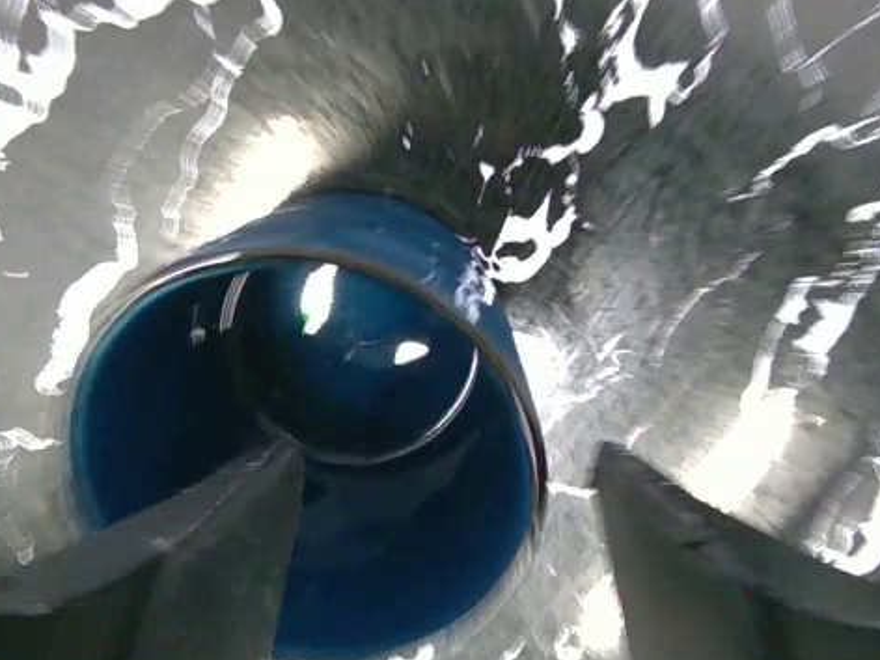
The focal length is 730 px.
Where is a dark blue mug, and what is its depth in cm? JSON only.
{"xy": [336, 329], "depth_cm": 20.0}
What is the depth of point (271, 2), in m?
0.180
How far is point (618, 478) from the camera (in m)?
0.131
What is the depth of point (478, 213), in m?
0.199
